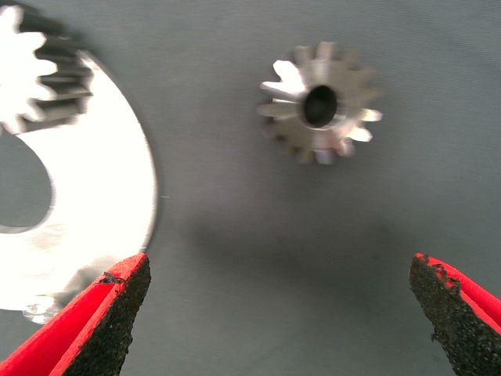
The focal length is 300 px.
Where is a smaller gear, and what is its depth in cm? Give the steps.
Pixel: (320, 103)
Endpoints: (289, 61), (352, 140)
Size in the image = √((352 - 289)² + (140 - 61)²) = 101 px
True size ≈ 3.5 cm
Distance = focal length × true size / size in the image = 300 × 3.5 / 101 = 10.4 cm
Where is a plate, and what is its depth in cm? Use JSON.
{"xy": [94, 203], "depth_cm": 13.2}
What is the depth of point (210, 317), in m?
0.16
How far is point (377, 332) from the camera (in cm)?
16.8
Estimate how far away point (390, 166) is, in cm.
13.4
